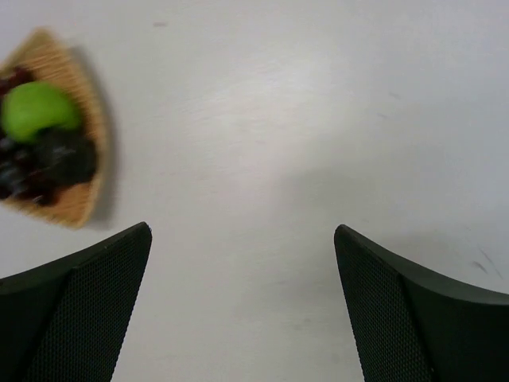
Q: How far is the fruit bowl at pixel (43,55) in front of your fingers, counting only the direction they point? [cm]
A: Around 27.3 centimetres to go.
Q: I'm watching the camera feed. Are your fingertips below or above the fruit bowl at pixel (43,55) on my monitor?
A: In the image, the fingertips are below the fruit bowl at pixel (43,55).
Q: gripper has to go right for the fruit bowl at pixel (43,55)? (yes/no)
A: No
